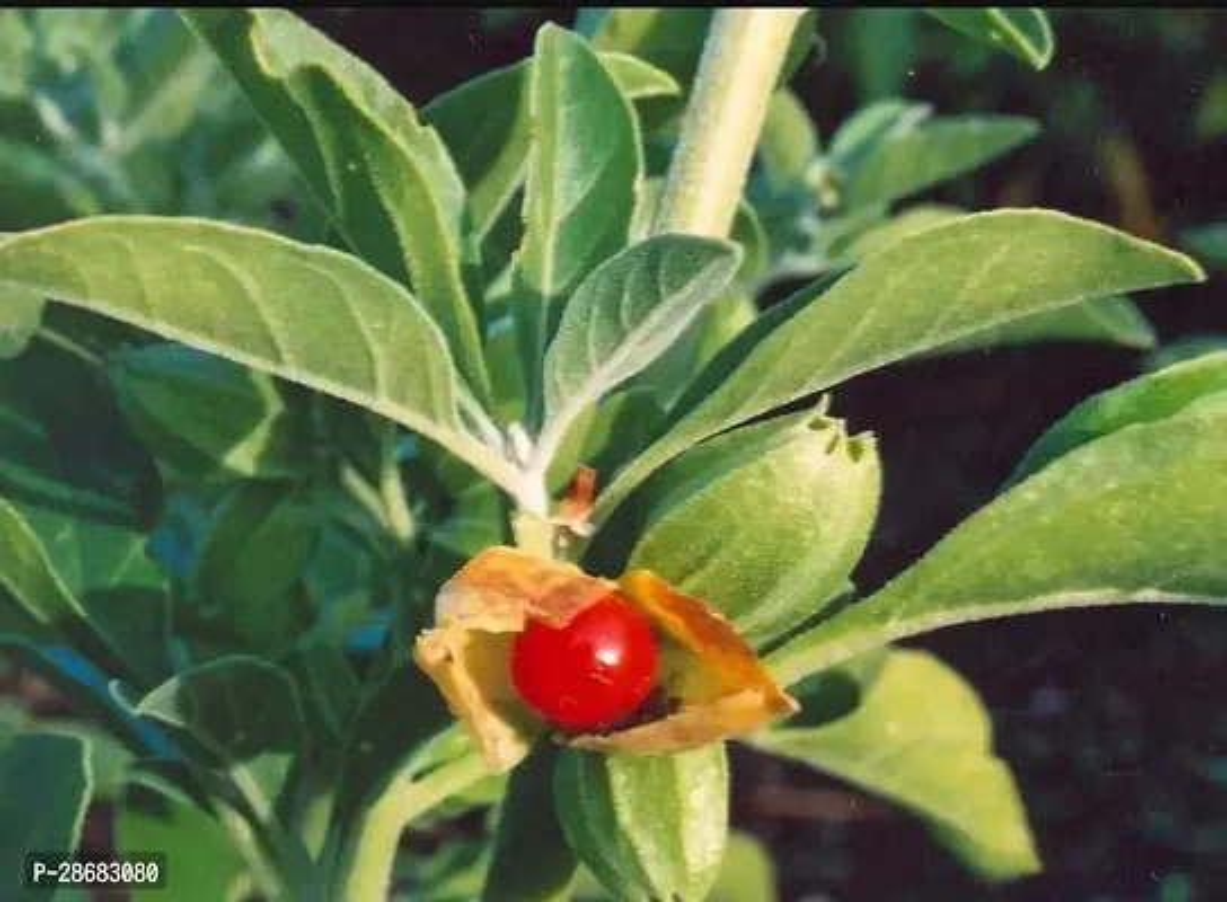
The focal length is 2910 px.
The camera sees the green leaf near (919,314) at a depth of 13.7 centimeters.
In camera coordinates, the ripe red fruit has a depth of 13.9 centimeters.
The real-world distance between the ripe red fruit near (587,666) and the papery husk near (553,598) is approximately 0.4 centimeters.
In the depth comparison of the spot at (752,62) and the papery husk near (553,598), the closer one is the papery husk near (553,598).
